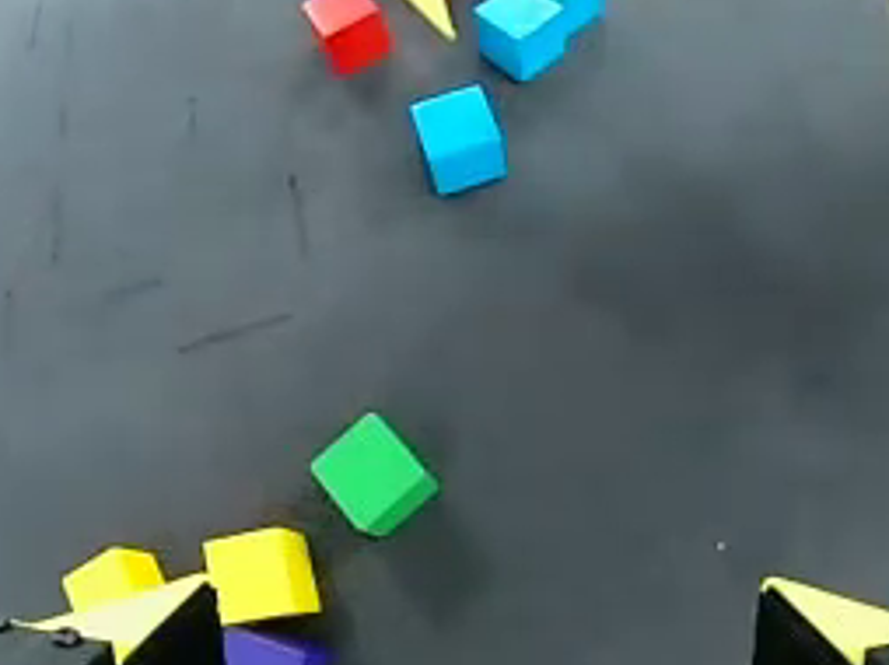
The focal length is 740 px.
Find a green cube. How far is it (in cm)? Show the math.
Position in the image: (372, 477)
Edge pixels: (339, 440), (408, 519)
Size in the image = √((408 - 339)² + (519 - 440)²) = 105 px
Physical size ≈ 3.6 cm
Depth = focal length · physical size / size in the image = 740 · 3.6 / 105 = 25.4 cm
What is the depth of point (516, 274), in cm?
29.8
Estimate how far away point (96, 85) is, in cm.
36.7
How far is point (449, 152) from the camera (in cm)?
28.9
